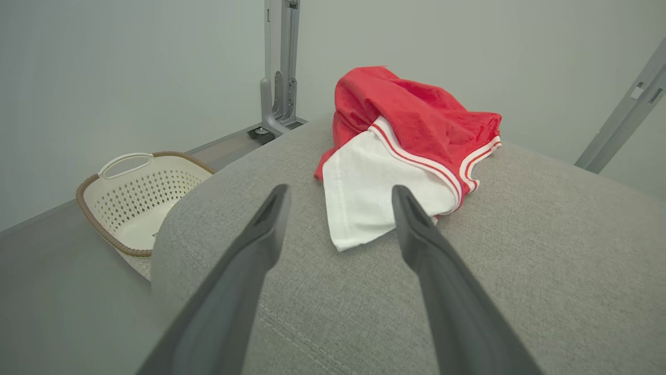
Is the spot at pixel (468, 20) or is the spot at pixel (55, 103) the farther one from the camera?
the spot at pixel (468, 20)
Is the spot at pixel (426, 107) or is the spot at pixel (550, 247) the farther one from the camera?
the spot at pixel (426, 107)
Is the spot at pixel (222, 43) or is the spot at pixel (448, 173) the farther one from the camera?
the spot at pixel (222, 43)
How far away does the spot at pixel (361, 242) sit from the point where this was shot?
around 21.6cm
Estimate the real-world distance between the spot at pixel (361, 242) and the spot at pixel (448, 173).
around 10.2cm
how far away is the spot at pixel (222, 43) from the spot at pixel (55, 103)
around 40.1cm
